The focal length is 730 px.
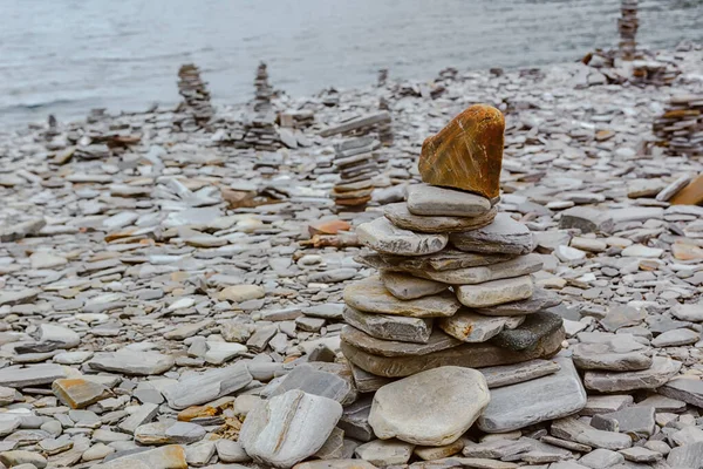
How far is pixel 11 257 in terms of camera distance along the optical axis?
8.66 meters

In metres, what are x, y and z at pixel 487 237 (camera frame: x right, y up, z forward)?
(0.79, -0.02, 4.22)

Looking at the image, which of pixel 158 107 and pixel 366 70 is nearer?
pixel 158 107

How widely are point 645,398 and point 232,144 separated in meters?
10.9

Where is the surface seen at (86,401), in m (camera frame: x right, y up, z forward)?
(-1.70, -1.07, 4.66)

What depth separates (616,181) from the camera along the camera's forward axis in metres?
10.0

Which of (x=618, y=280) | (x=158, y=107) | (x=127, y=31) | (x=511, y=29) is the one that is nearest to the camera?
(x=618, y=280)

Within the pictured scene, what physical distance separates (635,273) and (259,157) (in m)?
8.05

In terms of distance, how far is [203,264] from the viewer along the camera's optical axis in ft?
25.9

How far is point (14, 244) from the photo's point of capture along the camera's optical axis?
9141mm

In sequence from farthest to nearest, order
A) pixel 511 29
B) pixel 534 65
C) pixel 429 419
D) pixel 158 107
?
1. pixel 511 29
2. pixel 534 65
3. pixel 158 107
4. pixel 429 419

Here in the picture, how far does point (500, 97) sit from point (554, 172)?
21.2 ft

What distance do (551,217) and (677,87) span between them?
1009 centimetres

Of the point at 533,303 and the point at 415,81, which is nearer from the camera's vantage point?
the point at 533,303

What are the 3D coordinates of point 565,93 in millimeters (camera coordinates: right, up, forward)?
(4964, 3278, 16922)

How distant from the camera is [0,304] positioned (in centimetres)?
684

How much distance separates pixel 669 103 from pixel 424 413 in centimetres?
1012

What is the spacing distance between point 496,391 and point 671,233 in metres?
4.32

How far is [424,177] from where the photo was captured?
14.7ft

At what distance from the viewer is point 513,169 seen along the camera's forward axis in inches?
436

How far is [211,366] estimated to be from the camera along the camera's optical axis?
5.36 metres

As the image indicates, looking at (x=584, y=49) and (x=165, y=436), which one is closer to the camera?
(x=165, y=436)

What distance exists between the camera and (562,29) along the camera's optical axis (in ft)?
101
